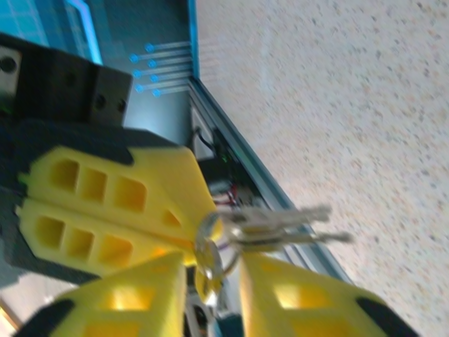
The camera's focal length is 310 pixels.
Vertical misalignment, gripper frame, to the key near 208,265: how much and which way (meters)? I'd say 0.006 m up.
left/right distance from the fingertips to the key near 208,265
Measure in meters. Around 0.001 m to the left.
